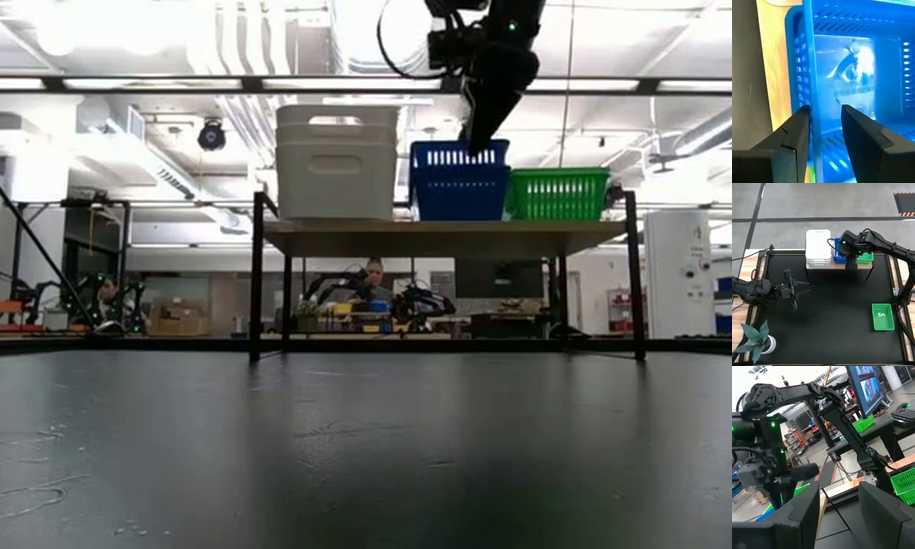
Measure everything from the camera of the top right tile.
The top blue basket near (885,69): still ahead of the fingertips after they advance 3 inches in the direction they face?
Answer:
Yes.
how much do we shift the wrist sideways to center the fingers on the top blue basket near (885,69)
Give it in inches. Round it. Tell me briefly.
Answer:
3 inches right, approximately.
